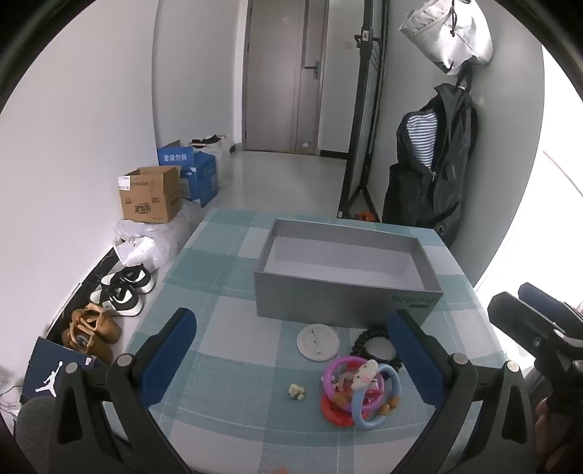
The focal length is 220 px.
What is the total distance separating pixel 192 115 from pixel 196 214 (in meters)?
0.887

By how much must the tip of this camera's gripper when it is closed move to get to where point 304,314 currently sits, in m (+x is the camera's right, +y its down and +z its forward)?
(0.013, 0.030, 0.084)

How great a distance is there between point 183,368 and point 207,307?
7.6cm

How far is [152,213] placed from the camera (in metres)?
0.834

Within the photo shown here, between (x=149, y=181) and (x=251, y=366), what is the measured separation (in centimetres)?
88.4

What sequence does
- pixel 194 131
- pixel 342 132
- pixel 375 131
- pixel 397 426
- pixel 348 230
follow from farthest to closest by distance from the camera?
pixel 342 132 > pixel 194 131 > pixel 375 131 > pixel 348 230 > pixel 397 426

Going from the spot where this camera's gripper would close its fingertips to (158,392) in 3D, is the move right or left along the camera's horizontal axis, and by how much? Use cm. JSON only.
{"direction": "left", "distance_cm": 4.7}

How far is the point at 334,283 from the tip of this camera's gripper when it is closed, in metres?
0.065

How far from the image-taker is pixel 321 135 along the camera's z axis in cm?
220.1

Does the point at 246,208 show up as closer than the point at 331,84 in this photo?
Yes

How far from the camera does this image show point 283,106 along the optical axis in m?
2.050

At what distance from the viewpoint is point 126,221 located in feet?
2.681

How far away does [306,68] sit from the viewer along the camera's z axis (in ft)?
5.720

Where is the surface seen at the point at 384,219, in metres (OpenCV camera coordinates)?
(0.281, -0.088, 0.630)

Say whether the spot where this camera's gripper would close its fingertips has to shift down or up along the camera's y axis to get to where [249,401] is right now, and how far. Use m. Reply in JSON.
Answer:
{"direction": "down", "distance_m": 0.091}

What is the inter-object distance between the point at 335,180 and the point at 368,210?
0.538 m

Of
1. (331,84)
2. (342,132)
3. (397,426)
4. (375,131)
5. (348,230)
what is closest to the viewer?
(397,426)

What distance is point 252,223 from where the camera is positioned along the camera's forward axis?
0.372 m

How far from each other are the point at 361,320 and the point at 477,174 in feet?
1.528

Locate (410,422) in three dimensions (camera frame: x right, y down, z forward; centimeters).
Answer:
(10.5, 15.2, 13.1)

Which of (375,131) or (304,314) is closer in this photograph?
(304,314)

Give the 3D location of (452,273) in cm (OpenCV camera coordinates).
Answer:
(25.7, 3.8, 29.2)

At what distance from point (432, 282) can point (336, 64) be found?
242.2 cm

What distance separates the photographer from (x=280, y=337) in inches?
8.21

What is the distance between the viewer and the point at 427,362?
0.067 m

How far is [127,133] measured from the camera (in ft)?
2.468
